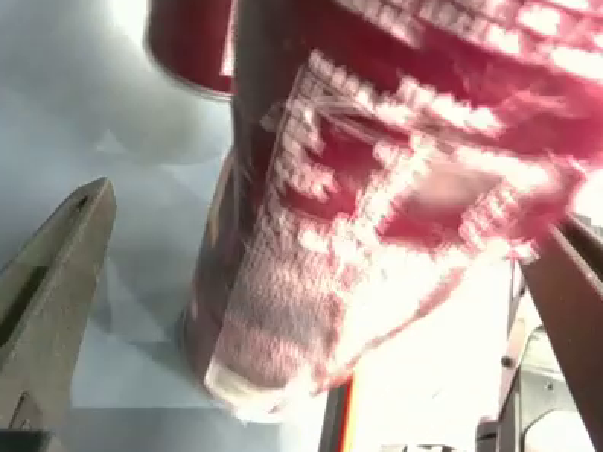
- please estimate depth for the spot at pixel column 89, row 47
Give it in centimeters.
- approximately 26.1 centimeters
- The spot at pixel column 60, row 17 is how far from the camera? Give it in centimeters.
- approximately 26.9 centimeters
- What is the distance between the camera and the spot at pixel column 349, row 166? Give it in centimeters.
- approximately 7.5 centimeters
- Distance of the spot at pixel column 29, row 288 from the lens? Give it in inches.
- approximately 3.4 inches
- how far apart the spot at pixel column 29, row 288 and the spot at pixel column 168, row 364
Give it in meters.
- approximately 0.108 meters
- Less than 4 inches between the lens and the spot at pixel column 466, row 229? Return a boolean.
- true
